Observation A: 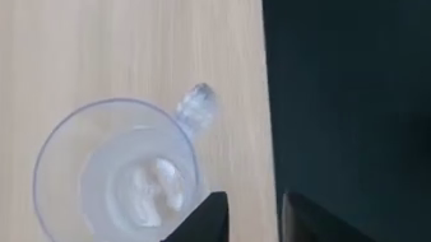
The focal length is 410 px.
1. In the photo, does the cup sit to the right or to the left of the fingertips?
Left
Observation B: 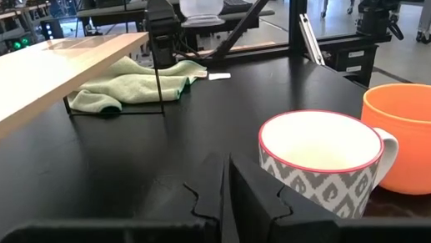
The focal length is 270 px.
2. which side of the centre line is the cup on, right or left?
Right
